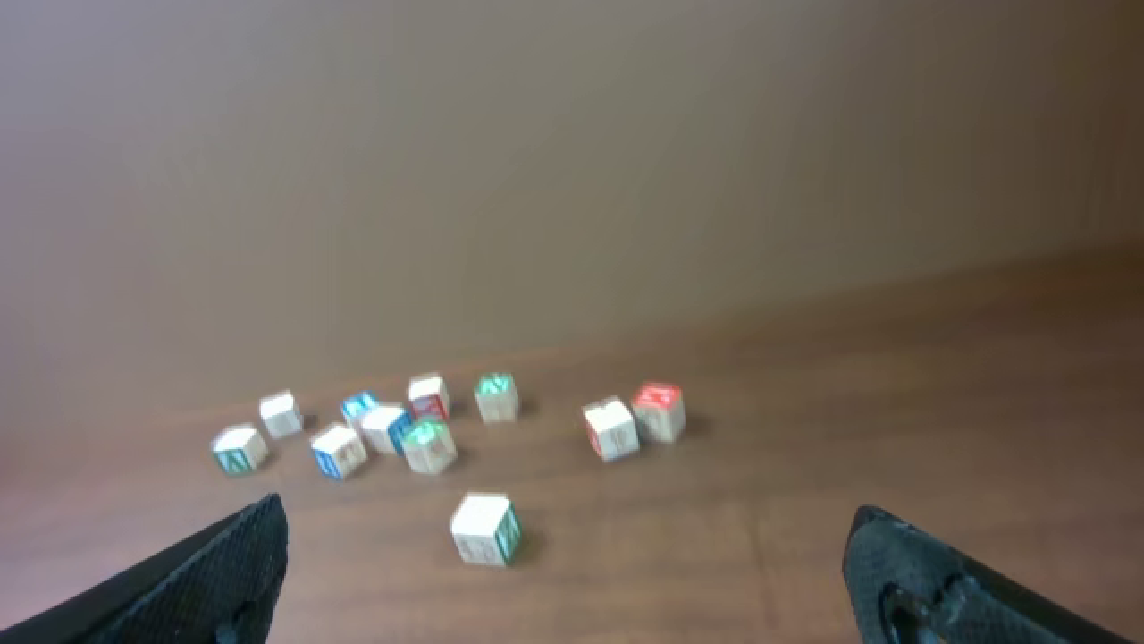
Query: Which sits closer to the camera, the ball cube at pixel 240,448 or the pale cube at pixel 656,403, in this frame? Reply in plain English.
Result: The pale cube is in front.
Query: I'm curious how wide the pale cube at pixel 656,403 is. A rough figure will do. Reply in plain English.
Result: 4 cm wide.
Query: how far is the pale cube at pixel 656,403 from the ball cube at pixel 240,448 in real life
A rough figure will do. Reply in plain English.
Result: I get 38 cm.
